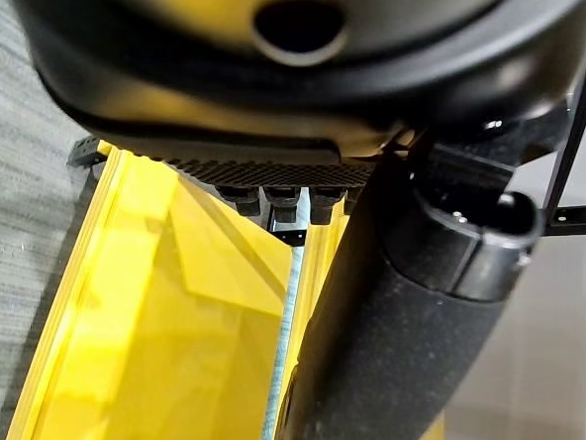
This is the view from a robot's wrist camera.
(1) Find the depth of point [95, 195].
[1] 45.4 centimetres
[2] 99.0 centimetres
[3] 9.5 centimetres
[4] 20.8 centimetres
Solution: 1
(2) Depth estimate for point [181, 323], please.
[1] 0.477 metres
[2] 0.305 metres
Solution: 1
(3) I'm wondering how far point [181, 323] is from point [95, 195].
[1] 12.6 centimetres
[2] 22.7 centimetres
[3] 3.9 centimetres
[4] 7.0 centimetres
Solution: 2
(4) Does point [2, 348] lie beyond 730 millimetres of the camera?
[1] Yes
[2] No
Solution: 2
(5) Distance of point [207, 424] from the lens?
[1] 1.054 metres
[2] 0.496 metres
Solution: 2
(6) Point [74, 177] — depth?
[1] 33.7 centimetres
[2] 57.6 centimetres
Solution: 2
